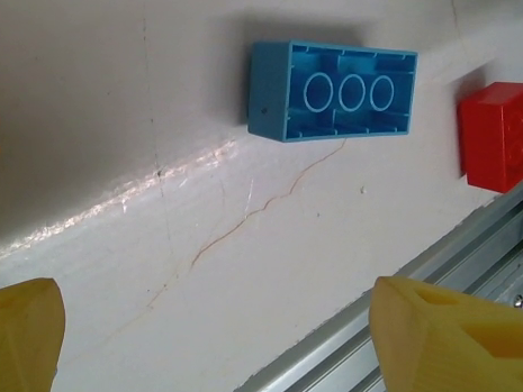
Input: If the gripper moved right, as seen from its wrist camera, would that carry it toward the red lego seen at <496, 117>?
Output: yes
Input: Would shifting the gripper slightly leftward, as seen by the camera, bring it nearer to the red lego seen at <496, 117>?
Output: no
